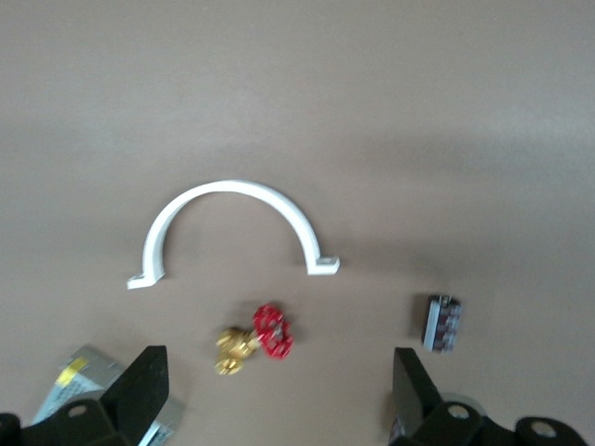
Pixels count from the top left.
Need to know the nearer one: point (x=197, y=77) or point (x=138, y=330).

point (x=197, y=77)

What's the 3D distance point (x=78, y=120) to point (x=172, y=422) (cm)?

31.6

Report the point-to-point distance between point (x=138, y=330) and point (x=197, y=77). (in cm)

26.2

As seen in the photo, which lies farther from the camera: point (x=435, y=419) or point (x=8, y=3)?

point (x=8, y=3)

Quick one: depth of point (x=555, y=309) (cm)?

36.2

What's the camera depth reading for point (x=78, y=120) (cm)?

36.0

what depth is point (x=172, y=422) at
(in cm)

39.9

